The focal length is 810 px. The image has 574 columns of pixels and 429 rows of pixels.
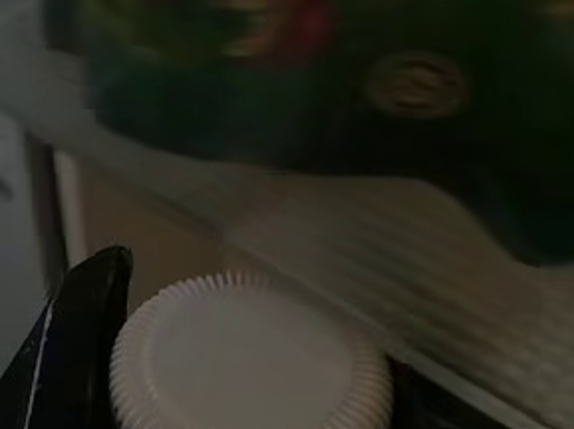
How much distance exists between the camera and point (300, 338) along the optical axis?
8.5 cm

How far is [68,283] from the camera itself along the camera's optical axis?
9.1 cm

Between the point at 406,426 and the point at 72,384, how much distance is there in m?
0.032

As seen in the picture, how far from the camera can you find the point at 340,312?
0.291 ft

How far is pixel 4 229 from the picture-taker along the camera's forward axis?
391 mm

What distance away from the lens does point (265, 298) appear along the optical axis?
89 millimetres

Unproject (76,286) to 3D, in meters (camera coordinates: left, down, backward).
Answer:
(0.024, 0.008, -0.090)

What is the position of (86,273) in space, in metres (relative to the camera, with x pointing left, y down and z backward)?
(0.024, 0.007, -0.093)

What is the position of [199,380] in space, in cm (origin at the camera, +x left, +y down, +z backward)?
(0.9, 1.6, -7.9)

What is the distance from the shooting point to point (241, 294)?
8.9 centimetres

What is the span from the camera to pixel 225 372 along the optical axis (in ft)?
0.263

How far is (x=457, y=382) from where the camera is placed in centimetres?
8.4

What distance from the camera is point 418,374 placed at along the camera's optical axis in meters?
0.084
